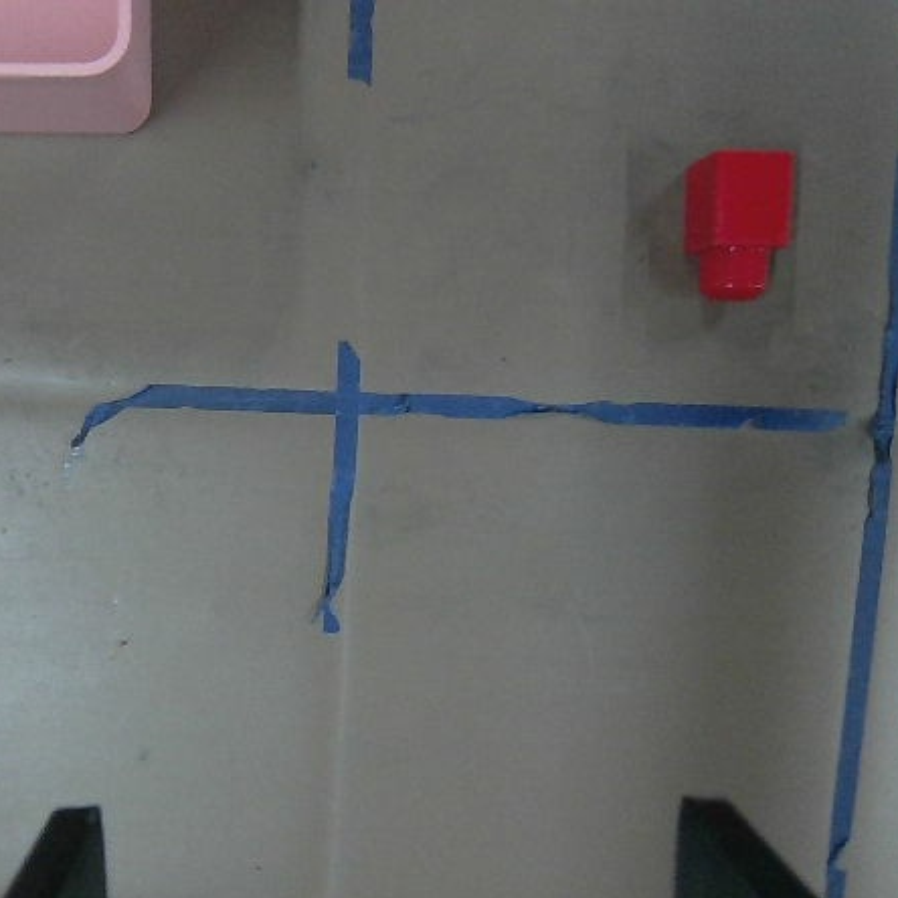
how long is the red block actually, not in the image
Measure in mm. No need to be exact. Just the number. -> 59
